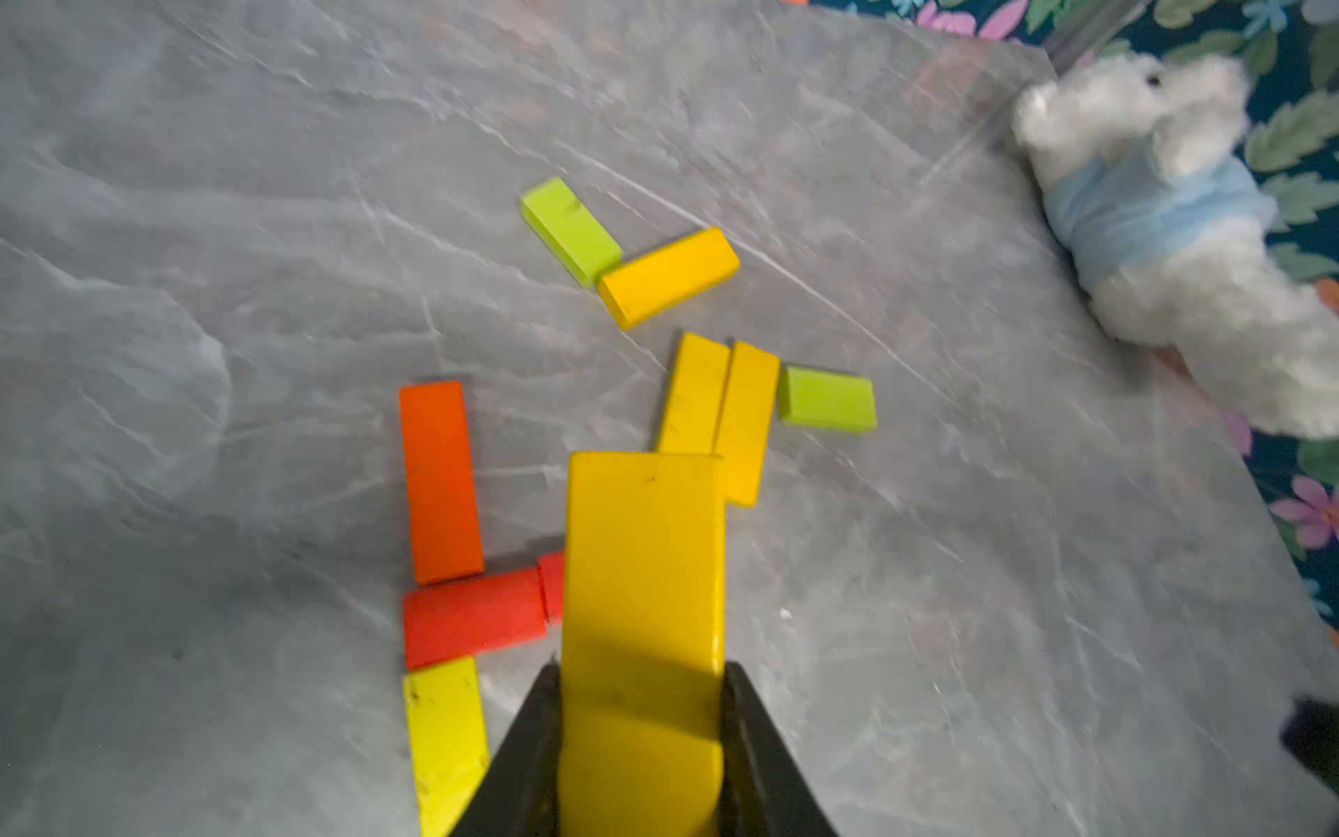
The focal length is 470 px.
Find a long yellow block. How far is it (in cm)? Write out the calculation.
Position in the image: (644, 620)
Opposite edges: (562, 644), (723, 646)
Apparent size = √((723 − 562)² + (646 − 644)²) = 161 px
True size ≈ 2.8 cm
Depth = focal length × true size / apparent size = 470 × 2.8 / 161 = 8.2 cm
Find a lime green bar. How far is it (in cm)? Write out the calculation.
Position in the image: (588, 251)
Opposite edges: (534, 188), (605, 271)
Apparent size = √((605 − 534)² + (271 − 188)²) = 109 px
True size ≈ 6.5 cm
Depth = focal length × true size / apparent size = 470 × 6.5 / 109 = 28.0 cm
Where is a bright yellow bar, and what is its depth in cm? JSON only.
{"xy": [448, 739], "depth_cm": 19.4}
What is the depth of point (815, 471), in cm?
29.1
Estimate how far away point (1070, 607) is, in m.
0.31
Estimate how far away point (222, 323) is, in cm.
23.2
